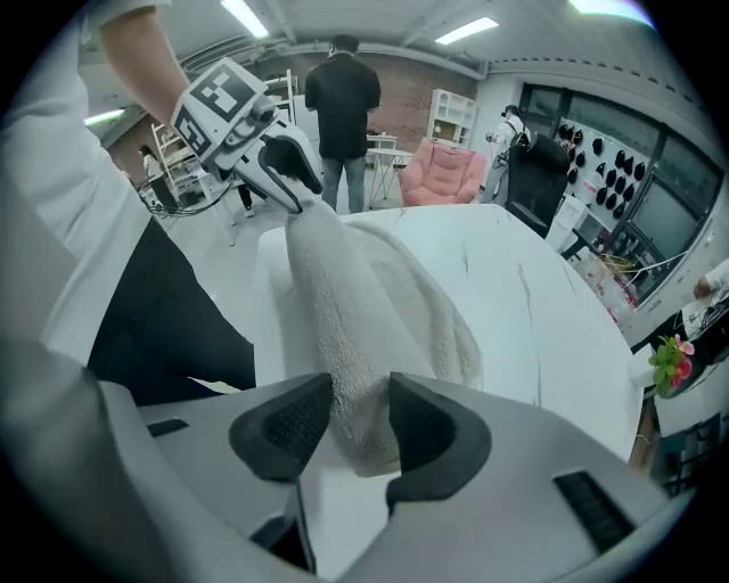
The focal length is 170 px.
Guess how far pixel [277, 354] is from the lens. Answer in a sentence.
Measured from the camera, pixel [277, 354] is 6.4 in away.
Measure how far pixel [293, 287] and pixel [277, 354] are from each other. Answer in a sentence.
The distance of pixel [293, 287] from pixel [277, 354] is about 3.5 in.
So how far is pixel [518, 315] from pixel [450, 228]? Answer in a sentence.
A string stretched from pixel [518, 315] to pixel [450, 228] would measure 8.5 in.
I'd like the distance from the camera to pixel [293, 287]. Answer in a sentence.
Pixel [293, 287] lies at roughly 8.6 in from the camera.
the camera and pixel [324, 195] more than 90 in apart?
No.
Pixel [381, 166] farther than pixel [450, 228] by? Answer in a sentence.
With pixel [450, 228] set to zero depth, pixel [381, 166] sits at 105.0 in.
